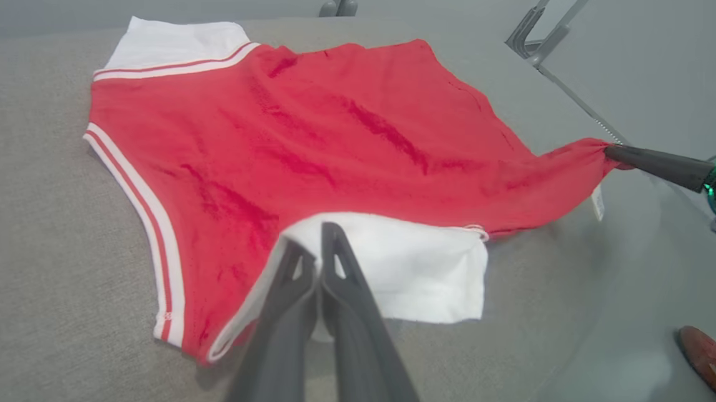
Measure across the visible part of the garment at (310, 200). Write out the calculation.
Real size ≈ 35.0 cm
Endpoints: (120, 183), (547, 222)
Apparent size = √((547 - 120)² + (222 - 183)²) = 429 px
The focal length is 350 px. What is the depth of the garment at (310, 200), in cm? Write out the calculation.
Depth = focal length × real size / apparent size = 350 × 35.0 / 429 = 28.6 cm
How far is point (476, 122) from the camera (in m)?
0.412
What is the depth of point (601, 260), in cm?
37.2
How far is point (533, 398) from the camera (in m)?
0.267
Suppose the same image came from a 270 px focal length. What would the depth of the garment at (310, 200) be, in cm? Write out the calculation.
Depth = focal length × real size / apparent size = 270 × 35.0 / 429 = 22.0 cm
